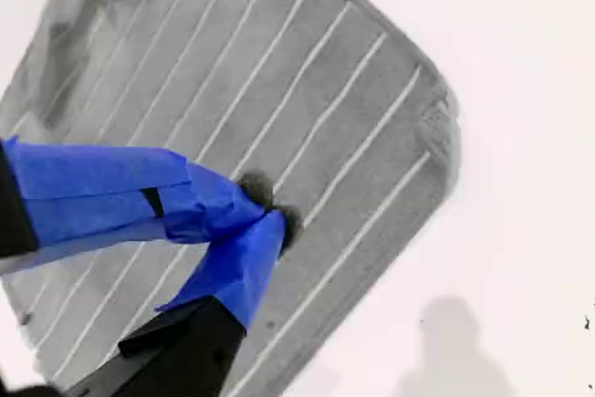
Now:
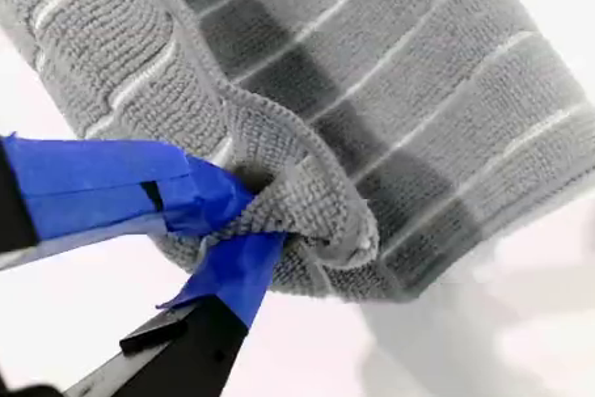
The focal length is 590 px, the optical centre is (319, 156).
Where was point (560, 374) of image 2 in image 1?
out of view
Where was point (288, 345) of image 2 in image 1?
out of view
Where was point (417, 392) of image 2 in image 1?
out of view
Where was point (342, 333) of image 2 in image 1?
out of view
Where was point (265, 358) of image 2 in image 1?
out of view
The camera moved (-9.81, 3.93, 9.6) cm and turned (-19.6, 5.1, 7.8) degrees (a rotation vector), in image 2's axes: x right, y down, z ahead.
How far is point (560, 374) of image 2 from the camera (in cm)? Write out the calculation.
Same point in image 1: out of view, so can't triangulate
Estimated depth ≈ 18.4 cm
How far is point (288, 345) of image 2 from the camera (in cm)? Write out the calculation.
Same point in image 1: out of view, so can't triangulate
Estimated depth ≈ 22.7 cm
